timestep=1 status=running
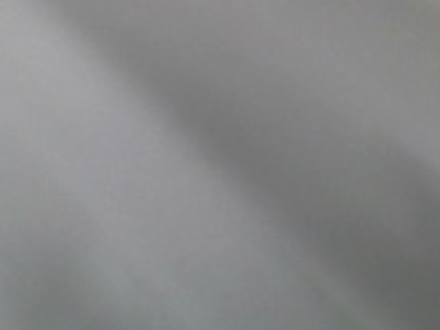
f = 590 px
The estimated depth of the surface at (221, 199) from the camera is 15 cm.
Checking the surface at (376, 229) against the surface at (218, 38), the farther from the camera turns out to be the surface at (218, 38).
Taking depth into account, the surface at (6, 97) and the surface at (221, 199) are 7 cm apart.
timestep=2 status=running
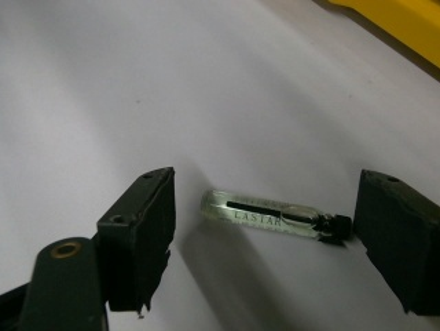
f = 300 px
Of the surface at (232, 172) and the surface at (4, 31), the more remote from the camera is the surface at (4, 31).
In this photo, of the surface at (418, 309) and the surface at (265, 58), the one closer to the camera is the surface at (418, 309).
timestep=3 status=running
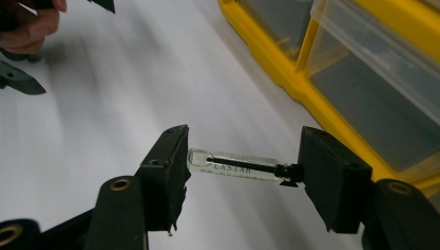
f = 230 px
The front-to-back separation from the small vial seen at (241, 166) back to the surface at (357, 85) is 6 cm.
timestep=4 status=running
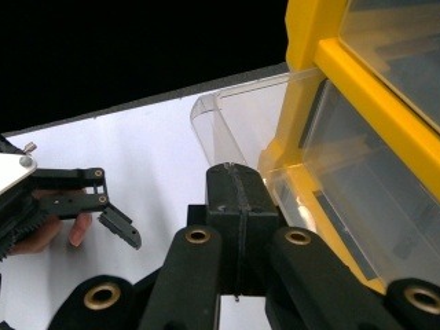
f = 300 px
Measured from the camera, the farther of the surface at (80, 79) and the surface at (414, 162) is the surface at (80, 79).
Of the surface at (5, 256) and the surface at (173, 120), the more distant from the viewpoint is the surface at (173, 120).
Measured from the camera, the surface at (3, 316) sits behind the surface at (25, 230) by 6 cm.
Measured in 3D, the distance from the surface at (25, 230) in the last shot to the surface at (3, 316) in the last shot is 13 cm.
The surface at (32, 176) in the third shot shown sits 21 cm from the camera.
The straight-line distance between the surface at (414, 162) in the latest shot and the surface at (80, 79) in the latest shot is 78 cm.
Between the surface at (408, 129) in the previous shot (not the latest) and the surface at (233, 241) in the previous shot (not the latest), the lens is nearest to the surface at (408, 129) in the previous shot (not the latest).
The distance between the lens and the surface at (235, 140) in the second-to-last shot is 21 cm.
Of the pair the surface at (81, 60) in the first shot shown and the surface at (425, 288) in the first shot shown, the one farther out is the surface at (81, 60) in the first shot shown.
